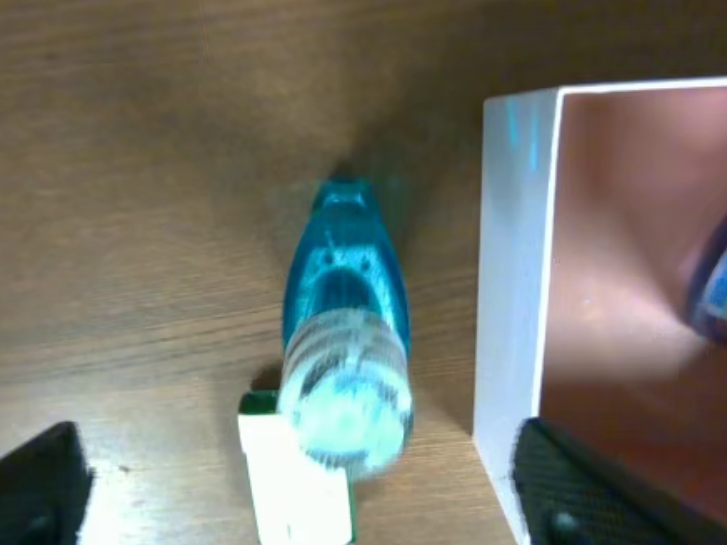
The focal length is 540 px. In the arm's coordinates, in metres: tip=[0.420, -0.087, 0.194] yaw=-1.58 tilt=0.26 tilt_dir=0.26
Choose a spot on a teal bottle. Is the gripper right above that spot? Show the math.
Teal bottle: pixel (347, 337)
Where the gripper would land: (315, 376)
Gap right in the picture ≈ 0.007 m
Gap up in the picture ≈ 0.006 m
Picture right, in the arm's axes = (cos(yaw), sin(yaw)) = (cos(-1.58), sin(-1.58)) = (-0.009, -1.000)
Picture up, in the arm's axes = (-sin(yaw), cos(yaw)) = (1.000, -0.009)
Move = gap right * picture right + gap up * picture up = 0.007 * (-0.009, -1.000) + 0.006 * (1.000, -0.009) = (0.006, -0.007) m
Goal = tip + move = (0.420, -0.087) + (0.006, -0.007) = (0.426, -0.094) m
Distance to move = sqrt(0.006^2 + (-0.007)^2) = 0.009 m
Lined up (within 0.02 m)? 0.009 < 0.02, so yes
